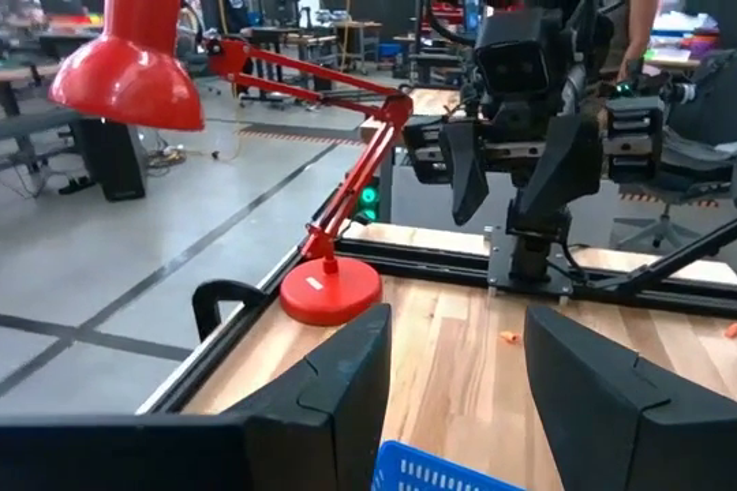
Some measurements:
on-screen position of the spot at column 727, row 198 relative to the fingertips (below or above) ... Above.
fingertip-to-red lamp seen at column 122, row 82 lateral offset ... 27 cm to the left.
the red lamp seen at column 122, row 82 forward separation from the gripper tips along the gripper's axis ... 30 cm.
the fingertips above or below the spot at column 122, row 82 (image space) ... Below.
